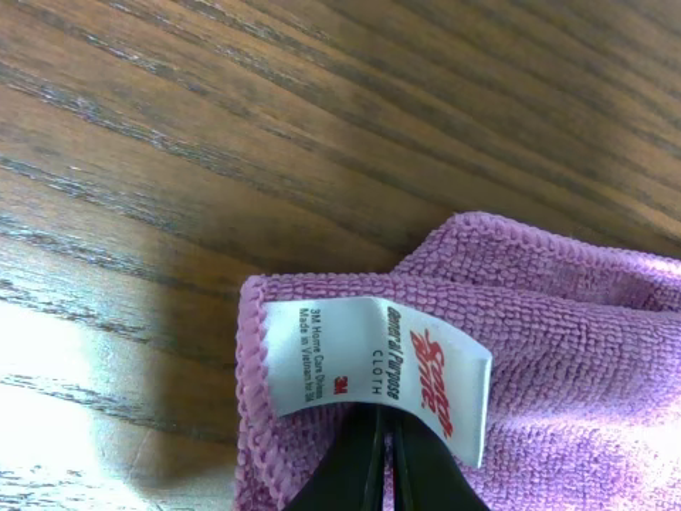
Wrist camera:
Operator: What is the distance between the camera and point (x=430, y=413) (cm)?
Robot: 7.6
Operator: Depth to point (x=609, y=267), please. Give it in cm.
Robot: 9.9
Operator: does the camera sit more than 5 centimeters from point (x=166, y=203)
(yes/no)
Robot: yes
